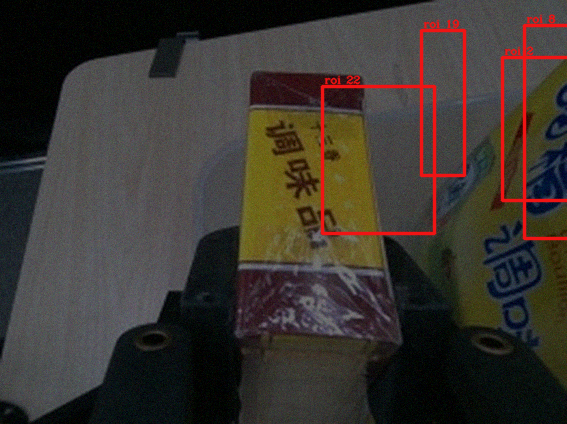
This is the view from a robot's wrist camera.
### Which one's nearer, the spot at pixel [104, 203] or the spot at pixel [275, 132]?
the spot at pixel [275, 132]

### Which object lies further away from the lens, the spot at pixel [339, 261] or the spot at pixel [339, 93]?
the spot at pixel [339, 93]

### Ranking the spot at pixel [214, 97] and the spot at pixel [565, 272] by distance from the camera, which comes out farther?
the spot at pixel [214, 97]

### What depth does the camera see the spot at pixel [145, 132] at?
approx. 32.8 centimeters

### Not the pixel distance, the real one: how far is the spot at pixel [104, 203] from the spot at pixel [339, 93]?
approx. 23.3 centimeters

